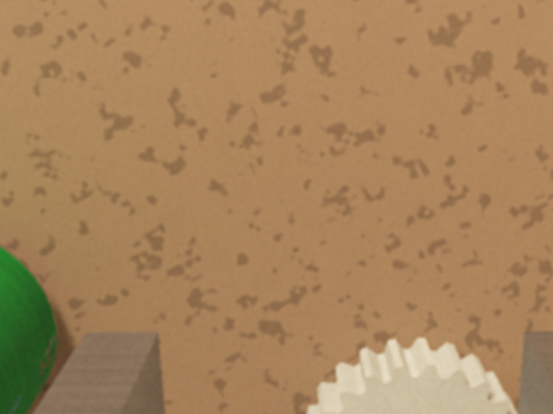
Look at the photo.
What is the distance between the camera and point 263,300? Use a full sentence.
Seen from the camera, point 263,300 lies at a depth of 204 mm.
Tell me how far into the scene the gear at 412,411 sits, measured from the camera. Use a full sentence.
The gear at 412,411 lies at roughly 195 mm from the camera.
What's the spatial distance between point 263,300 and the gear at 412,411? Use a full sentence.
In the real scene, point 263,300 and the gear at 412,411 are separated by 46 mm, point to point.
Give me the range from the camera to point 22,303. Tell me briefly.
In camera coordinates, point 22,303 has a depth of 186 mm.
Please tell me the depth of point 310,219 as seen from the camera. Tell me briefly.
In camera coordinates, point 310,219 has a depth of 198 mm.
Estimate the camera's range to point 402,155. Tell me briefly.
The camera is separated from point 402,155 by 193 mm.
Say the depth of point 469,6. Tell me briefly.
The depth of point 469,6 is 184 mm.
